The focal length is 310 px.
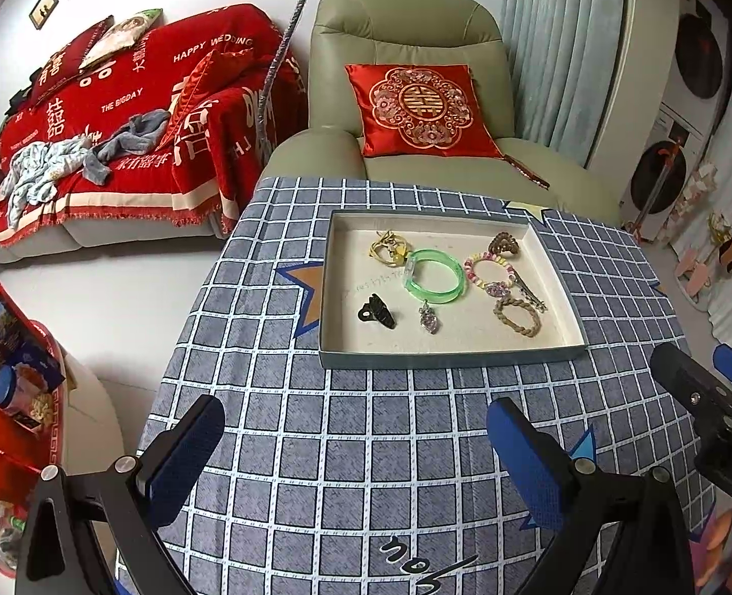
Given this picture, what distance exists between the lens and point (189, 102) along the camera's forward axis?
750 mm

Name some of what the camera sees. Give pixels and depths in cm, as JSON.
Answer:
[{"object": "table", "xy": [400, 469], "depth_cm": 23.8}]

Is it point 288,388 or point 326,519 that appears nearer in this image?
point 326,519

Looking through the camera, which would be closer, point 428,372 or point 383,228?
point 428,372

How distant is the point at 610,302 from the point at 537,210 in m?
0.215

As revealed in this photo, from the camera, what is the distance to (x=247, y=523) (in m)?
0.200

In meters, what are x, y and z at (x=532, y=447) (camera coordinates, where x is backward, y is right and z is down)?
(-0.072, 0.047, 0.041)

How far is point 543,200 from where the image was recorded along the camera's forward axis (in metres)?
0.675

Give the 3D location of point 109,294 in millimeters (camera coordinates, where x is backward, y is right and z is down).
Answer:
(-995, -1075, -24)

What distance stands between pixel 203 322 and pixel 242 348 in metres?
0.062

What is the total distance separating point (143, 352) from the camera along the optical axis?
2.824 ft

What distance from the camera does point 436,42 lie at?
84.6cm

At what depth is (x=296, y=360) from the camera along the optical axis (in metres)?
0.302

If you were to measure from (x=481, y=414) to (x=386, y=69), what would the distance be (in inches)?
38.73

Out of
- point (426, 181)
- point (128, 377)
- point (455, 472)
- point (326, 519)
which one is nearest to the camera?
point (326, 519)

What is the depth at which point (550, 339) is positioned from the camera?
0.324 m

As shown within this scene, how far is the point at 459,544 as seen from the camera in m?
0.194

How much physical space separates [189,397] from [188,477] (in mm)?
243
